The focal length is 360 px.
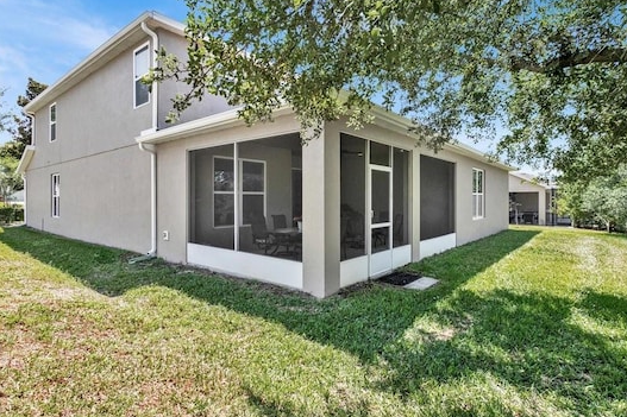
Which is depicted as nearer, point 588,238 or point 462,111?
point 462,111

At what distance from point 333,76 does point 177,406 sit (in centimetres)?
327

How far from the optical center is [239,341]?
4.06 metres

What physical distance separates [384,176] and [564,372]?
4.44m

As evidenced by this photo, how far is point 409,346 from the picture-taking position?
398 centimetres

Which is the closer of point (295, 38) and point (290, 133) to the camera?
point (295, 38)

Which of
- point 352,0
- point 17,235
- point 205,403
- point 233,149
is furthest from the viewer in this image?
point 17,235

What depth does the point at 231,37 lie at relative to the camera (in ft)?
10.1

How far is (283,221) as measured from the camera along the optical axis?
9748mm

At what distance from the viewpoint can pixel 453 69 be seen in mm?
4855

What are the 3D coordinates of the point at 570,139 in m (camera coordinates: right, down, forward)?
(4.16, -1.12, 5.79)

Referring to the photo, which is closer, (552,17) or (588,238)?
(552,17)

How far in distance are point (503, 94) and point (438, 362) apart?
4.37 m

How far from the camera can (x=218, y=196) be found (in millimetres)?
8508

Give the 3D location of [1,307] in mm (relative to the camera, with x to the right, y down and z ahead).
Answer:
(-4371, 1381, 4952)

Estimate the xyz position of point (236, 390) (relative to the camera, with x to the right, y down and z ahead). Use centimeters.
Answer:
(-67, 156, 308)

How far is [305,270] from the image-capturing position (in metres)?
5.87

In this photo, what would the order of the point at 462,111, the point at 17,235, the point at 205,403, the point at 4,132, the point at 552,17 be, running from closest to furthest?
the point at 205,403
the point at 552,17
the point at 462,111
the point at 17,235
the point at 4,132

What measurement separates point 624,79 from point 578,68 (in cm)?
63

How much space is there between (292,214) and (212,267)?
266 centimetres

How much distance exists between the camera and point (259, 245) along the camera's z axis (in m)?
7.83

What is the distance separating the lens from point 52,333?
165 inches

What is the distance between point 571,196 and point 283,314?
68.7 ft
